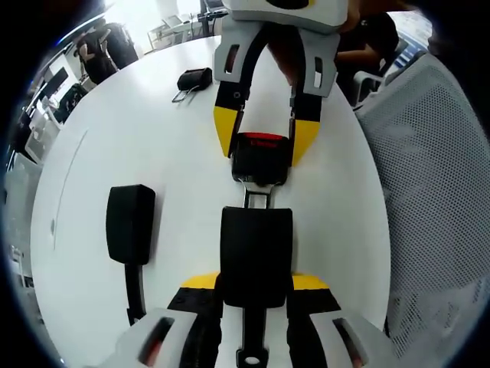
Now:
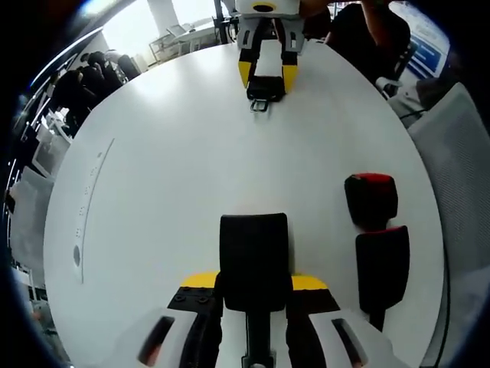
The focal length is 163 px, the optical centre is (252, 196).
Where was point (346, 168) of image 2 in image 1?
hidden
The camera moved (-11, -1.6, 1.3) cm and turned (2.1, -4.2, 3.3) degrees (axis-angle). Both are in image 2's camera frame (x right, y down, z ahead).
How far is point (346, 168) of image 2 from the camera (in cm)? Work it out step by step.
Match in image 1: hidden, so can't triangulate
Estimated depth ~ 15.5 cm
